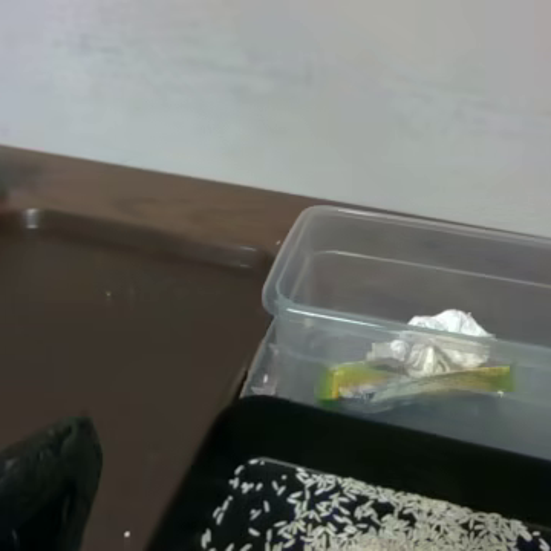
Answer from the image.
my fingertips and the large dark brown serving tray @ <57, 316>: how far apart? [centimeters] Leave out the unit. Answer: 34.5
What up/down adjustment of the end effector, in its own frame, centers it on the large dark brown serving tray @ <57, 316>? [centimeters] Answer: 11.2 down
